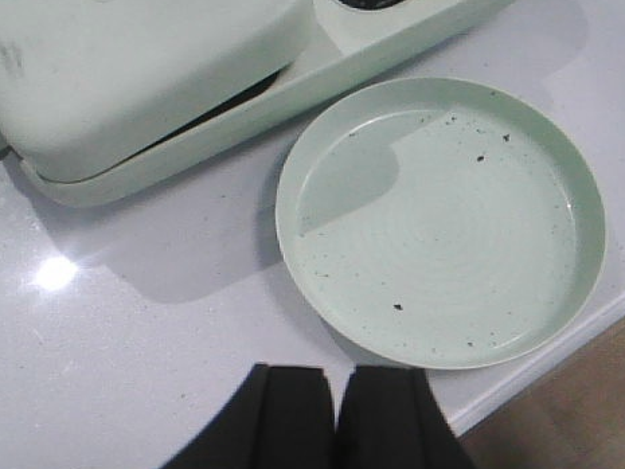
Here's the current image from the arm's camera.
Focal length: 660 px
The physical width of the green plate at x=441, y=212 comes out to 18 centimetres.
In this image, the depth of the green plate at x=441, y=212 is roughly 39 centimetres.
